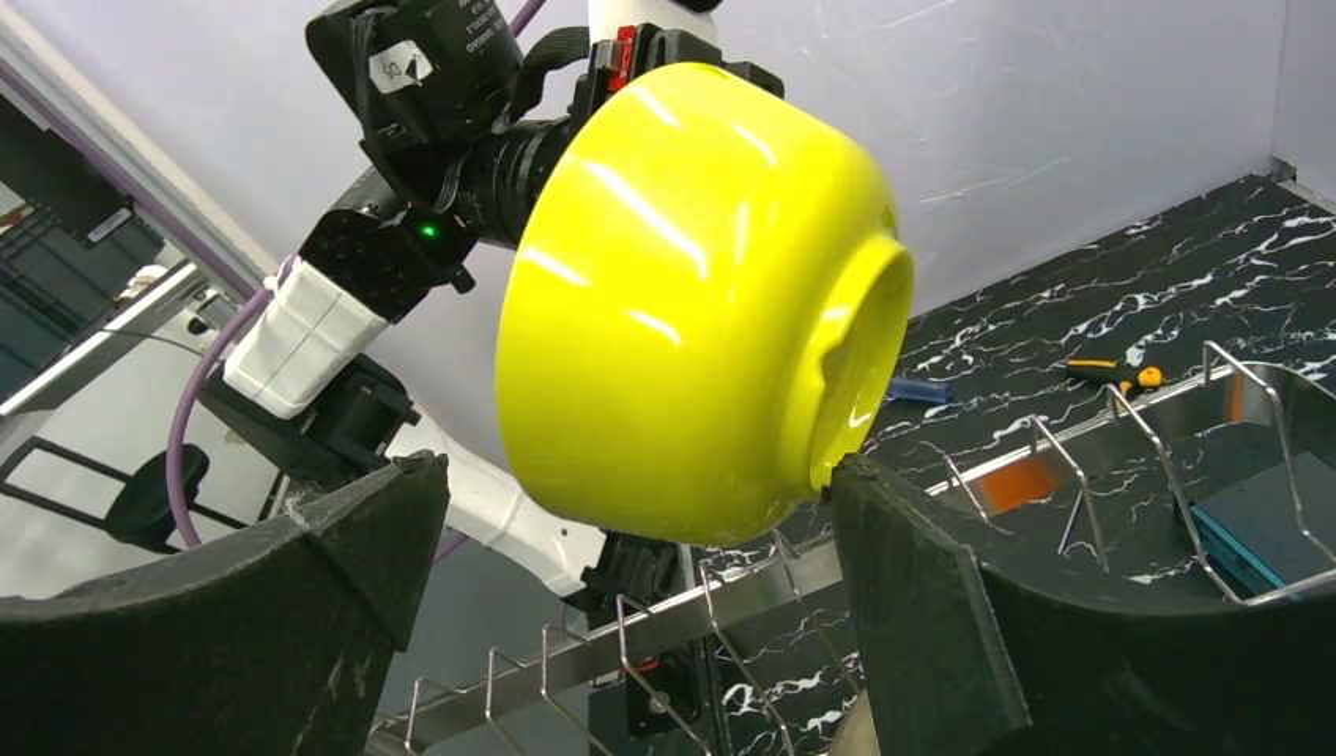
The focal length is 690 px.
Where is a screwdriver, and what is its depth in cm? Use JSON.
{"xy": [1092, 369], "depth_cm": 65.4}
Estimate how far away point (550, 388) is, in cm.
12.2
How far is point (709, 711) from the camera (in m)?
0.601
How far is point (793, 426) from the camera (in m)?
0.123
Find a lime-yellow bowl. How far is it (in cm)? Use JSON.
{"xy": [711, 290], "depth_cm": 11.3}
